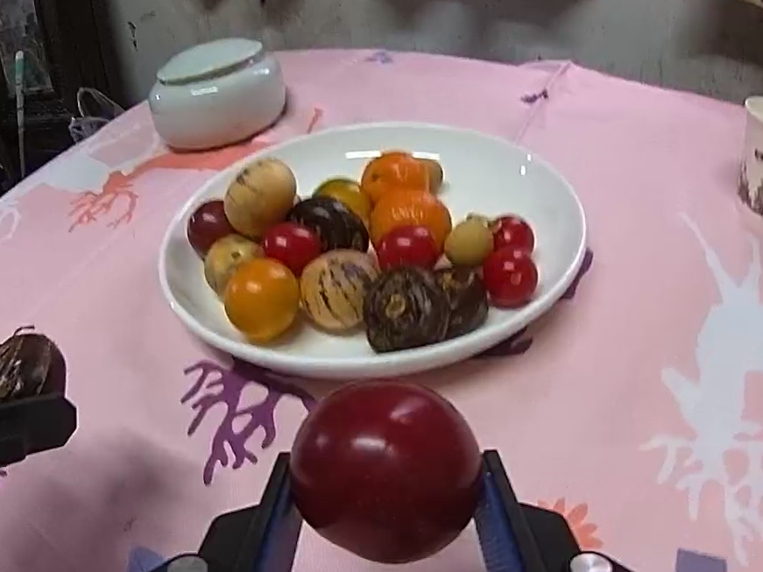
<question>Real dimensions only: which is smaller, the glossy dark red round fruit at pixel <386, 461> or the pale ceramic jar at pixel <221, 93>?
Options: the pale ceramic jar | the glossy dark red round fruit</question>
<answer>the glossy dark red round fruit</answer>
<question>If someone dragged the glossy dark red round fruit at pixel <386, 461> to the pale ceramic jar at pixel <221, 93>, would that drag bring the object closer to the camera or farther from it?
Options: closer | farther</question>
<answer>farther</answer>
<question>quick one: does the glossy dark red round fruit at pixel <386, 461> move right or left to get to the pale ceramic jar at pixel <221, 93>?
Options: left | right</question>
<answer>left</answer>
